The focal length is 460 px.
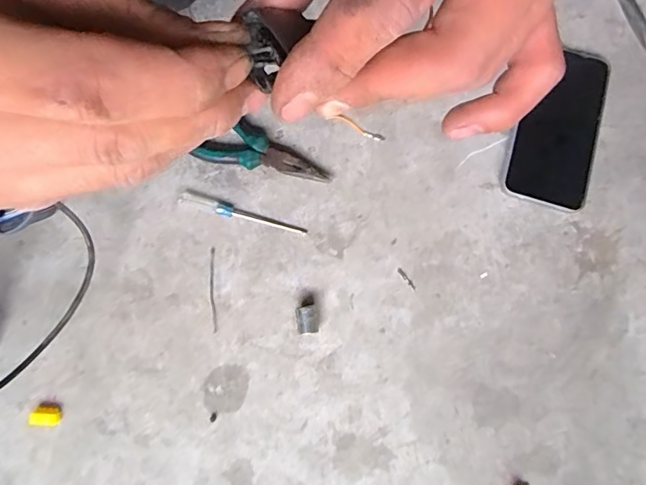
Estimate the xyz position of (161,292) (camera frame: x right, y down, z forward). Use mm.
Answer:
(-149, 45, 445)

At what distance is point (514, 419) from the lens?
417 millimetres

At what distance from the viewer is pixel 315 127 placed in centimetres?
45.3

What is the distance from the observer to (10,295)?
0.45m

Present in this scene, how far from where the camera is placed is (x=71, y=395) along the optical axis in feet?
1.44

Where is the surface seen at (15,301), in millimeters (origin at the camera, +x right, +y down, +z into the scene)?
(-280, 53, 448)

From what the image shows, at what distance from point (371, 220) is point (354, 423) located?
182 mm

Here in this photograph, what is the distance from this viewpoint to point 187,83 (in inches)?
4.69

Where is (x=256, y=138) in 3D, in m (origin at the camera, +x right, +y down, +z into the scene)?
(-0.063, -0.100, 0.444)

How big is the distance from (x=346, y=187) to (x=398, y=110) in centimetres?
9.6

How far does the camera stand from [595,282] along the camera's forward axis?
42.6 cm

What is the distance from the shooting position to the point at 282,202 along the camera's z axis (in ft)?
1.47

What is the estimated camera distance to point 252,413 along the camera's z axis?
1.409 ft

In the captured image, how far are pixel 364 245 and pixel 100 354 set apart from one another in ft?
0.85

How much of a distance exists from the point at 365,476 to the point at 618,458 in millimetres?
221

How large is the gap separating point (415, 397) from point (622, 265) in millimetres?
230

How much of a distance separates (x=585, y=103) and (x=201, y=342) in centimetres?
43.2

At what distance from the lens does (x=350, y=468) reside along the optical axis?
418 mm
